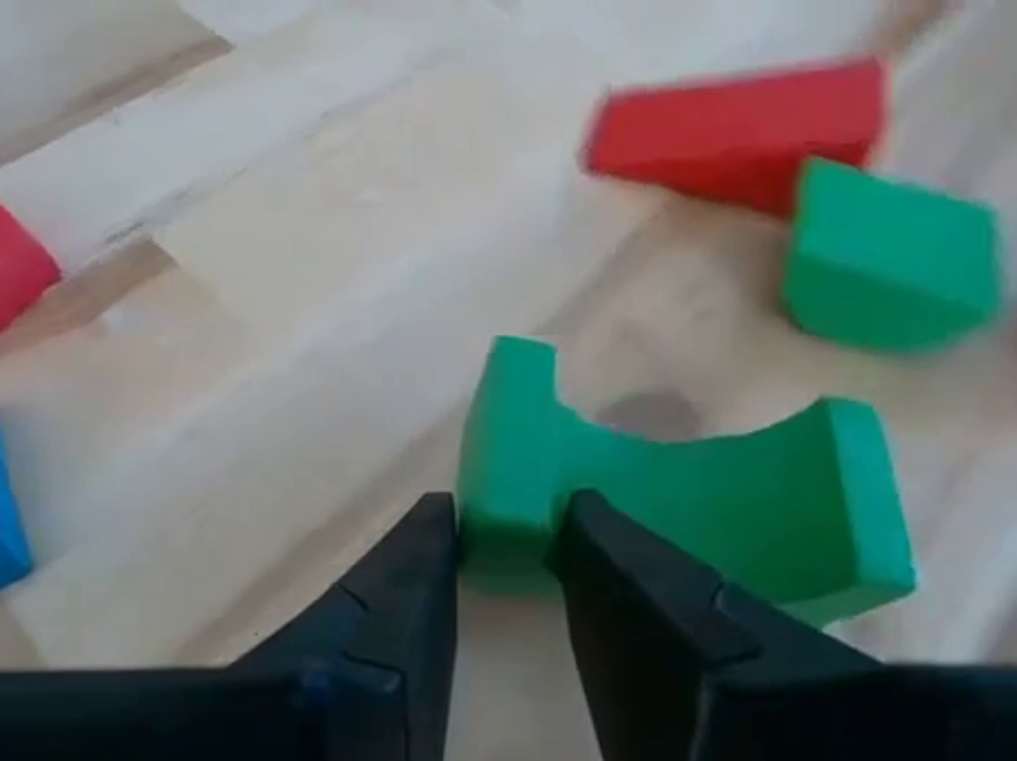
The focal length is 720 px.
Grasp planning: width of the rounded green block at [892, 283]?
A. 1.5 inches B. 2.5 inches
Answer: A
How far away does the green arch block at [775, 499] sit from the point where this was shot?
A. 4.3 inches B. 7.5 inches
Answer: A
